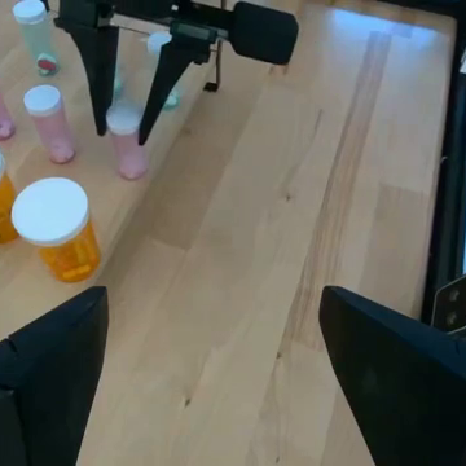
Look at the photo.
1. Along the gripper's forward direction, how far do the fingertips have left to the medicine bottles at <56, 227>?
13.3 centimeters more.
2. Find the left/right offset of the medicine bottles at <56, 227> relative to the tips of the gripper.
That's 7.8 centimeters to the left.
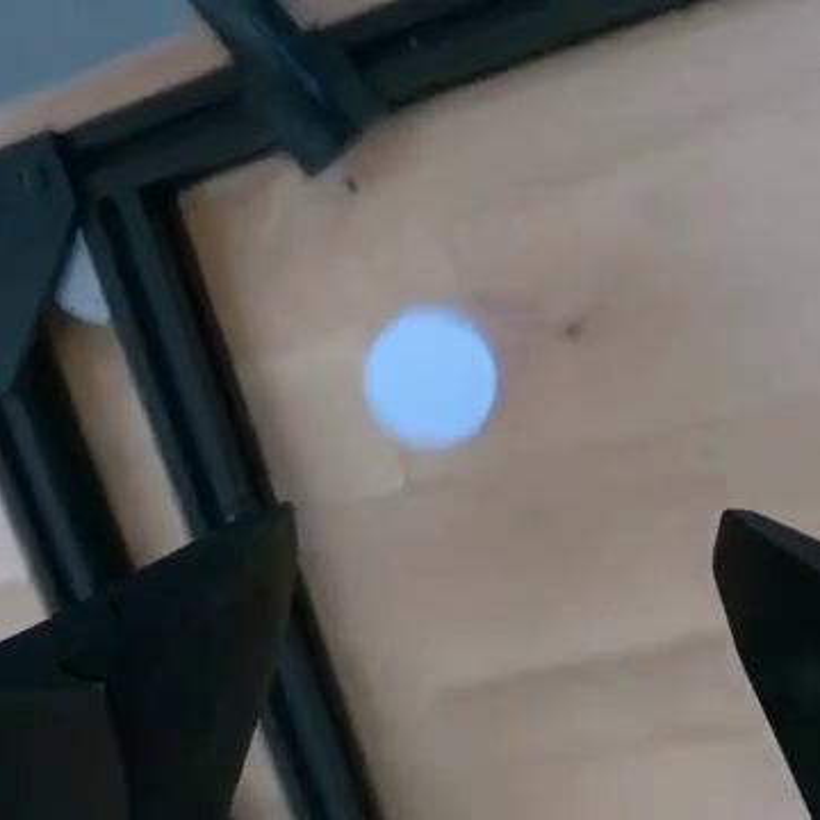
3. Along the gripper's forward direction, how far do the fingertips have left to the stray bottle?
3.8 centimeters more.
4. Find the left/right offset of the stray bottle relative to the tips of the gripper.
That's 1.2 centimeters to the left.
